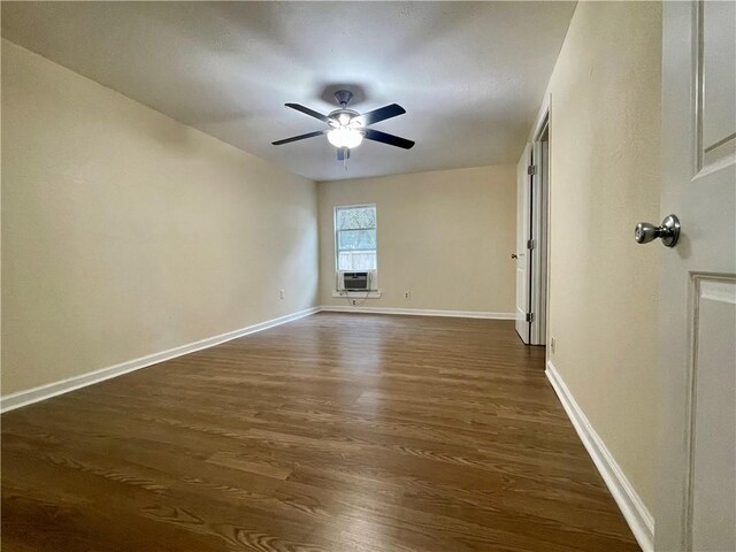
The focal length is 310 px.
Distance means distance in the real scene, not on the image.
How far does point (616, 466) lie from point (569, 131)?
5.61 feet

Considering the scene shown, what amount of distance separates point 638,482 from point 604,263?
783 mm

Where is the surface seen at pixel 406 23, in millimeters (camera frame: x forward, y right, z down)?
(1831, 225, -1476)

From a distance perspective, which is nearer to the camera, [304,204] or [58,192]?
[58,192]

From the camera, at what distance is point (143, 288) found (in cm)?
278

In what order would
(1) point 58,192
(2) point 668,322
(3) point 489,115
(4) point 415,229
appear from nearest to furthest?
(2) point 668,322 → (1) point 58,192 → (3) point 489,115 → (4) point 415,229

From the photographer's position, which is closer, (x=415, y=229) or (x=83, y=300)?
(x=83, y=300)

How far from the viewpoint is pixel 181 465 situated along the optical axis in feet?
4.55

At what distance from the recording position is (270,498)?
1.18m

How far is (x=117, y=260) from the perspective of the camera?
2.58m

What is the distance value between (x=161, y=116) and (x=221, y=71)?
1.06 m

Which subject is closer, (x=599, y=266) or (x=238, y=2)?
(x=599, y=266)

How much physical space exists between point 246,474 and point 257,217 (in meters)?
3.47

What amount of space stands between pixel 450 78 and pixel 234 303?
3.27 metres

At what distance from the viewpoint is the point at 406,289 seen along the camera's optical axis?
529cm

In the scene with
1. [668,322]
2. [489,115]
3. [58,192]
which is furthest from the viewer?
[489,115]

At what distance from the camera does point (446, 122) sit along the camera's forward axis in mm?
3203

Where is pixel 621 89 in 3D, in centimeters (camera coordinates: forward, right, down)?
(116, 94, -69)

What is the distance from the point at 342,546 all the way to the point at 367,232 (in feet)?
15.9

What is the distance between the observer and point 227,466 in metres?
1.37

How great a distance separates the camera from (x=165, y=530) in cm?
104

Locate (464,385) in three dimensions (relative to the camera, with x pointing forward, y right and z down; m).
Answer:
(2.21, 0.68, 0.78)

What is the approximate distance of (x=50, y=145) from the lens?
2.16 meters
